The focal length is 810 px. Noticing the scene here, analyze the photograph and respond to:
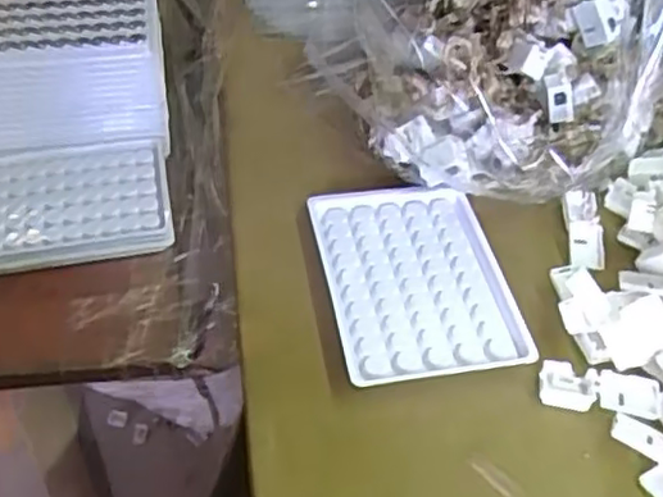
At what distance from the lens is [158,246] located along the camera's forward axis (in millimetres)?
497

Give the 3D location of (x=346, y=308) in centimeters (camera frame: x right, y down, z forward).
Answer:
(0.8, 3.1, 42.1)

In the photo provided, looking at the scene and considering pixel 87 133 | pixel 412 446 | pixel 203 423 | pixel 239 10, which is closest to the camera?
pixel 412 446

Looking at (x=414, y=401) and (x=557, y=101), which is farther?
(x=557, y=101)

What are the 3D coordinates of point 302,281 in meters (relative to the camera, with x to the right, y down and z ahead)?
(-0.016, 0.018, 0.441)

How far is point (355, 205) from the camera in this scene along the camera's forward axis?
0.475 m

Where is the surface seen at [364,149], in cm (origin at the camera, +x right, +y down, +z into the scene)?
(2.1, -6.2, 50.2)

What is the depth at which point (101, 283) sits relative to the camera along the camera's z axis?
0.487 metres

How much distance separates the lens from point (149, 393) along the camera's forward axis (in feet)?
3.960

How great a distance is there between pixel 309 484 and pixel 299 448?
0.059 feet

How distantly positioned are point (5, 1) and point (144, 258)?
0.209 meters

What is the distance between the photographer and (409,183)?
0.484 meters

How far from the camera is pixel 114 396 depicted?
1.211 m

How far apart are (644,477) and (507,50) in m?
0.243

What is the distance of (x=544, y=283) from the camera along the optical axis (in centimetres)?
45.4

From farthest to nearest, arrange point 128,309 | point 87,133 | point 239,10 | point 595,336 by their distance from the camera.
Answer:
point 239,10
point 87,133
point 128,309
point 595,336

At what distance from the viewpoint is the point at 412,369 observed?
0.394 meters

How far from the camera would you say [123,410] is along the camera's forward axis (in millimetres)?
1216

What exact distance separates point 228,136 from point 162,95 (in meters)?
0.051

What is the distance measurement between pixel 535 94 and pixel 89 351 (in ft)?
0.987

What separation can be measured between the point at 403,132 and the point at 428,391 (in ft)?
0.487

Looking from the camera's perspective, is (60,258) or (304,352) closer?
(304,352)
